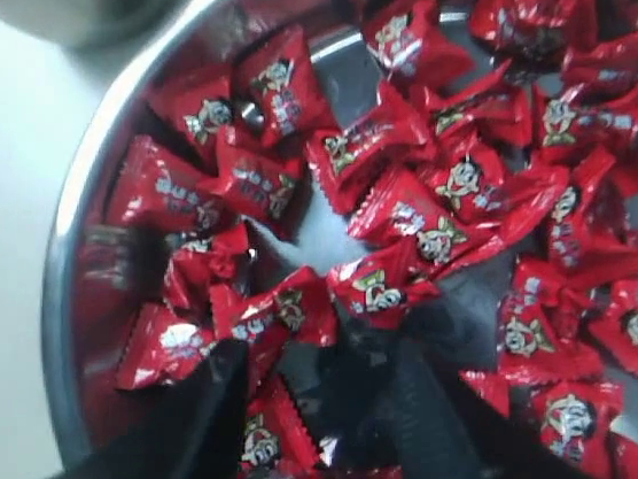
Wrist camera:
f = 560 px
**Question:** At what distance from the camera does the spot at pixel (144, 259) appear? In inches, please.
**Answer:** 7.8 in

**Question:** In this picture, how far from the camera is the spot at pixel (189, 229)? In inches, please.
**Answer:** 7.6 in

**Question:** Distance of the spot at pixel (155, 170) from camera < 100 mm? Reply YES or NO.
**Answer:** NO

